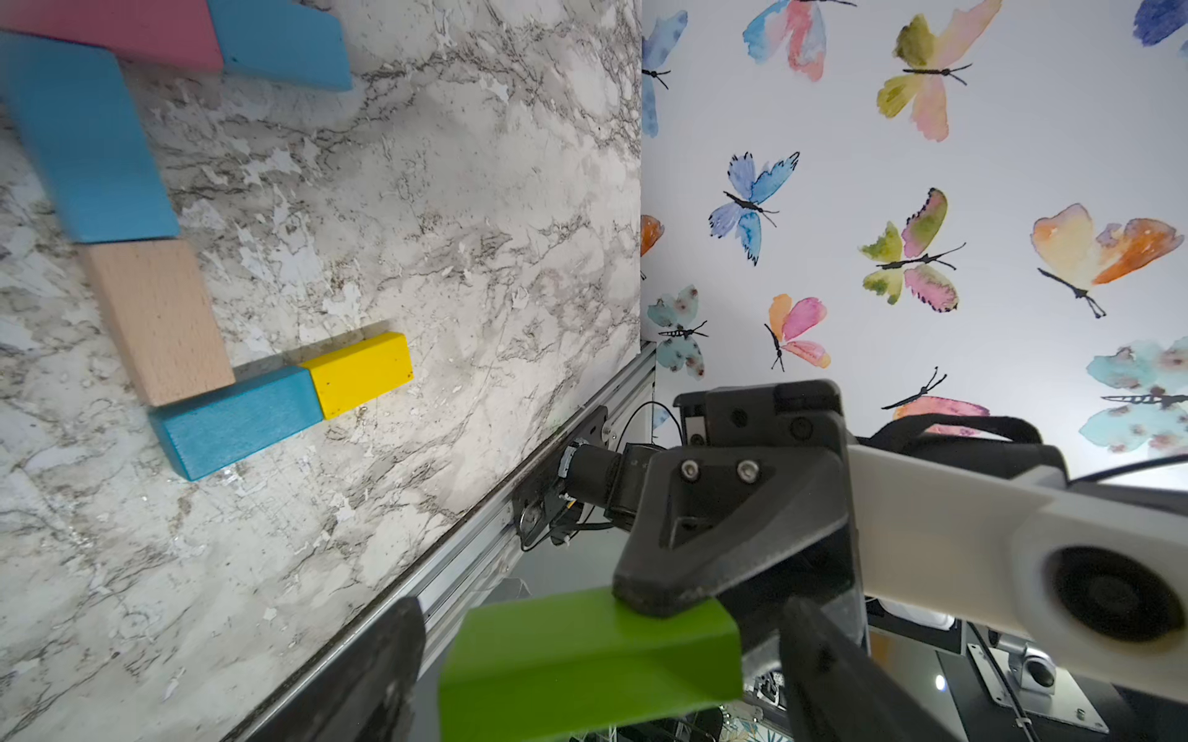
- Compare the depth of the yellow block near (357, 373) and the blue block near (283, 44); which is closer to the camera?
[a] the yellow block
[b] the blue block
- [b]
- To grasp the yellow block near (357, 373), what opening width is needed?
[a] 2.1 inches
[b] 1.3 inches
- [b]
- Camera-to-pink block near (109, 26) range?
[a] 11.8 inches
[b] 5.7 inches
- [b]
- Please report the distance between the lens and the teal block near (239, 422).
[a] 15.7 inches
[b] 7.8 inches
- [b]
